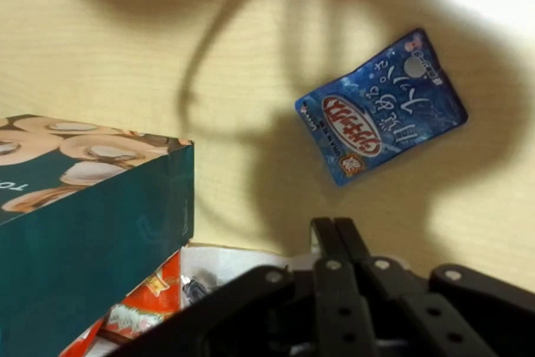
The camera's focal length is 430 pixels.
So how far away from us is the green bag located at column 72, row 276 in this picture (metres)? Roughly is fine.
approx. 0.28 metres
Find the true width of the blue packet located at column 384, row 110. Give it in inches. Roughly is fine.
approx. 3 inches
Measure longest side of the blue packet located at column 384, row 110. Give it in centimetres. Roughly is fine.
approx. 12 centimetres
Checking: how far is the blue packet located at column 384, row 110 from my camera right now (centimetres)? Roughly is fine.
approx. 36 centimetres
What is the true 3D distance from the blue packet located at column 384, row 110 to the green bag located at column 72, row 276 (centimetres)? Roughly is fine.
approx. 27 centimetres
